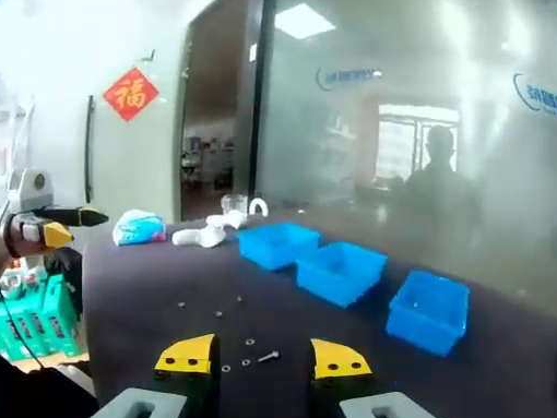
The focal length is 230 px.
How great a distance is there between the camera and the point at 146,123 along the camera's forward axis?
4.694 ft

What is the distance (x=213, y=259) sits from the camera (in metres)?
0.48

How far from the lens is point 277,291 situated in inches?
14.86

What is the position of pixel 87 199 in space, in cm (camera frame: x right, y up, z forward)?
(-134.8, 10.9, 123.9)

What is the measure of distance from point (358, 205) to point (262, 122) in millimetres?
538

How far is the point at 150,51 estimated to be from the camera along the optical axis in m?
1.27

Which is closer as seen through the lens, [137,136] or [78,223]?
[78,223]

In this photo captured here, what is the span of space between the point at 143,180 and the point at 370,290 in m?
1.67

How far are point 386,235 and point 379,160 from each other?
0.708ft

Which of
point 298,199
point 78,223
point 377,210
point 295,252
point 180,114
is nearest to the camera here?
point 78,223

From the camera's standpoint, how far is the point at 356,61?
60.7cm

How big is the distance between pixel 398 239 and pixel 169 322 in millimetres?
599

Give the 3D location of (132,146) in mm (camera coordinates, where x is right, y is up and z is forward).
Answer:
(-1049, 481, 1407)

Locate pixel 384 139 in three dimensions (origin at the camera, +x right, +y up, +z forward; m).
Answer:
(0.304, 0.205, 0.595)

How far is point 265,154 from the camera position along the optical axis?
95.4 centimetres

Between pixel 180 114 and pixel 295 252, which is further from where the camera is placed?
pixel 180 114

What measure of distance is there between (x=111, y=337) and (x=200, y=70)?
1.72m

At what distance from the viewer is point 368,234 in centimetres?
66.7

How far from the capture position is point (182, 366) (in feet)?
0.21

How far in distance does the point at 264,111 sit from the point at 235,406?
981mm

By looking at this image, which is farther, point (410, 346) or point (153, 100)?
point (153, 100)

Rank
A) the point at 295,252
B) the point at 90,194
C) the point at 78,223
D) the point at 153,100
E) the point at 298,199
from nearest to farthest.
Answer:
the point at 78,223 → the point at 295,252 → the point at 298,199 → the point at 90,194 → the point at 153,100

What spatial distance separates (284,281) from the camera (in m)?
0.42
